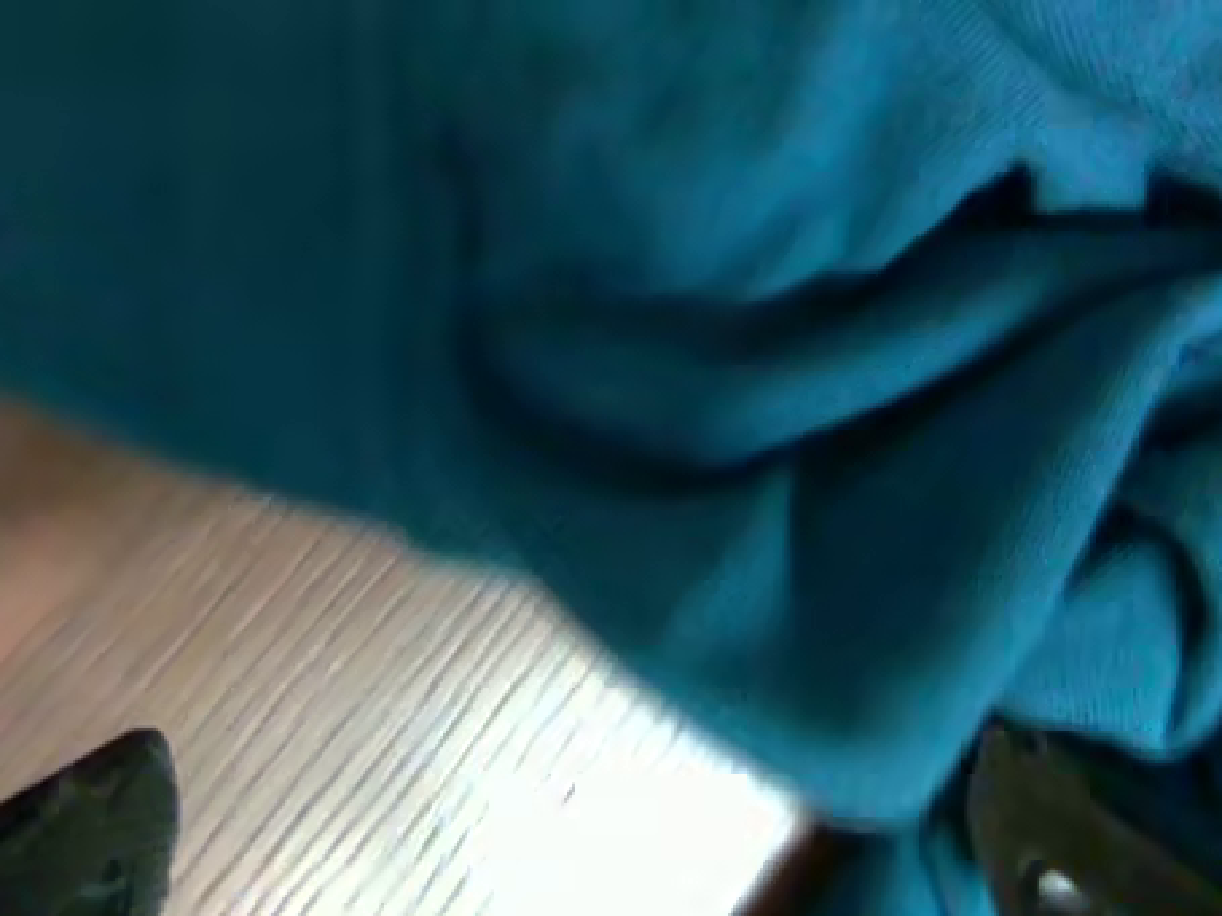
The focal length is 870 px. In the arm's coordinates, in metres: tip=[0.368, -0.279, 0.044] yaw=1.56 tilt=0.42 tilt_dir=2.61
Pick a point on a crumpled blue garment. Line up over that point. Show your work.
Crumpled blue garment: pixel (793, 350)
Where the gripper would land: (497, 662)
Gap right in the picture ≈ 0.042 m
Gap up in the picture ≈ 0.051 m
Picture right, in the arm's axes = (cos(yaw), sin(yaw)) = (cos(1.56), sin(1.56)) = (0.011, 1.000)
Picture up, in the arm's axes = (-sin(yaw), cos(yaw)) = (-1.000, 0.011)
Move = gap right × picture right + gap up × picture up = 0.042 × (0.011, 1.000) + 0.051 × (-1.000, 0.011) = (-0.051, 0.043) m
Goal = tip + move = (0.368, -0.279) + (-0.051, 0.043) = (0.317, -0.236) m
Length of the move = √((-0.051)² + 0.043²) = 0.067 m
Lined up to begin with (within 0.02 m)? 0.067 ≥ 0.02, so no
